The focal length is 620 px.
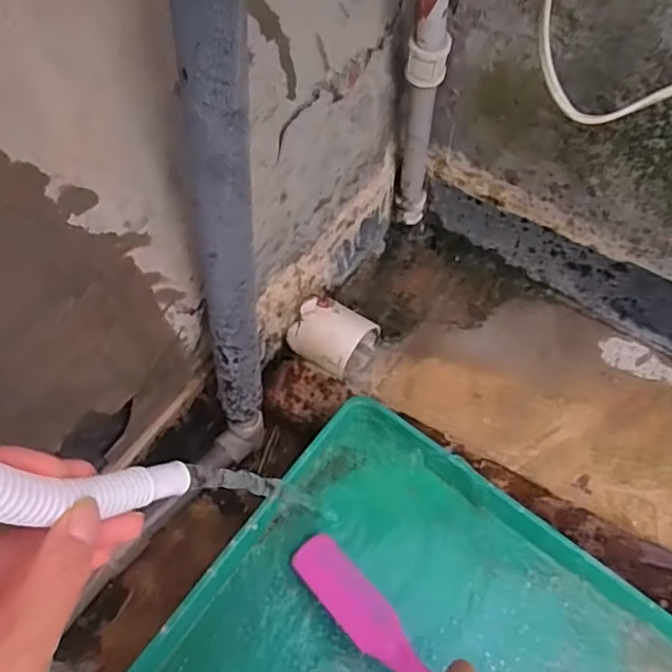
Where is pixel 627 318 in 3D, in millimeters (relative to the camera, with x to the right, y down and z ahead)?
(328, -20, 702)

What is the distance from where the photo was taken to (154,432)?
0.542m

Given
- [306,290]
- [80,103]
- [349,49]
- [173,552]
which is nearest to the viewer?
[80,103]

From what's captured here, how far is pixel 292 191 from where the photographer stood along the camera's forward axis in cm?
54.6

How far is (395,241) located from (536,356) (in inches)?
8.71

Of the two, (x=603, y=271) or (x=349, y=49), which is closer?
(x=349, y=49)

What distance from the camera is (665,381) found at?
0.681 m

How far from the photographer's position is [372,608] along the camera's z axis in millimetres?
490

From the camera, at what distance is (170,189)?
42.0 centimetres

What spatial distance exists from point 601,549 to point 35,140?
558 millimetres

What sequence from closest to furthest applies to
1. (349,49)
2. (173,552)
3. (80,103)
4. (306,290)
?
(80,103), (349,49), (173,552), (306,290)

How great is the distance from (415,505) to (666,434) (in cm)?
29.3

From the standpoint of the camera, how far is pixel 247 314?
1.535 ft

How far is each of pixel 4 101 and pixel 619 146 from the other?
1.639ft

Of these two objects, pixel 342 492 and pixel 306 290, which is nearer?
pixel 342 492

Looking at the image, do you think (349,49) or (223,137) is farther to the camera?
(349,49)

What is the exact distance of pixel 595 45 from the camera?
0.514 m

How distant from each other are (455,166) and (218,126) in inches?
16.15

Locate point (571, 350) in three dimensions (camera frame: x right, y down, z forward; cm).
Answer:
(26.4, 1.6, 70.0)

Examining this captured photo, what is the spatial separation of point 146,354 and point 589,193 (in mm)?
449

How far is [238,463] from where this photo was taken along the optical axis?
0.611 m

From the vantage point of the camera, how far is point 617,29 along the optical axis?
1.633 ft

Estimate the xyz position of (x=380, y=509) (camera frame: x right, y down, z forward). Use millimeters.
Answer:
(40, 154, 553)
